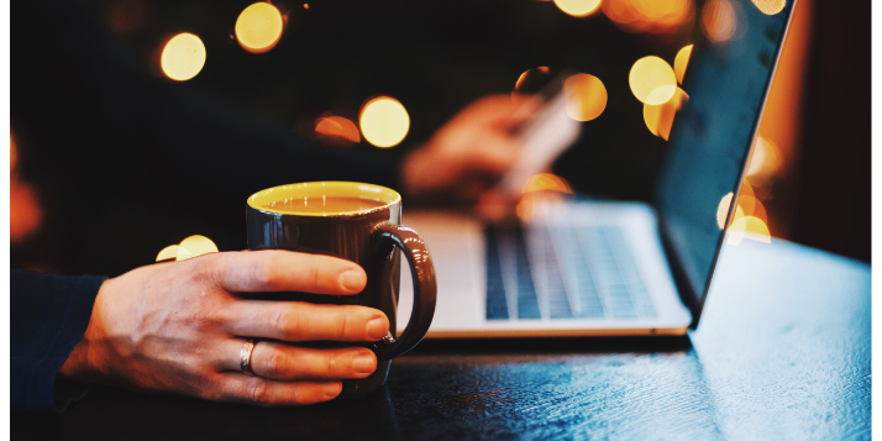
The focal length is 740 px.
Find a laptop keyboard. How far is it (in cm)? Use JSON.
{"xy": [562, 274], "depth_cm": 60.5}
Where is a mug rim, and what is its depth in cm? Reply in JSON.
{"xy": [331, 184], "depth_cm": 44.9}
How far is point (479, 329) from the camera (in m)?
0.495
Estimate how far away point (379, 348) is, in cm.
40.3
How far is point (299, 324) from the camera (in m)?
0.381
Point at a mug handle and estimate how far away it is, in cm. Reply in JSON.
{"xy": [420, 288], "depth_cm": 37.6}
